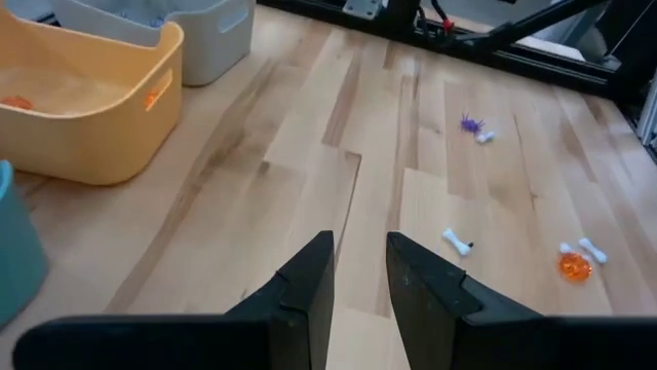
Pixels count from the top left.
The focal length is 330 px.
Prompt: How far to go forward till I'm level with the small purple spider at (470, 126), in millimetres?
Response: 301

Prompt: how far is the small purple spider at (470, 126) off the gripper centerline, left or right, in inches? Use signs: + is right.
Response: +6.1

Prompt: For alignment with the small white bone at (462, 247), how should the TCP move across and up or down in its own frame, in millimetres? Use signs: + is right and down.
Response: [+98, +84]

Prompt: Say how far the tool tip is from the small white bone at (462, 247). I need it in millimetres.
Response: 194

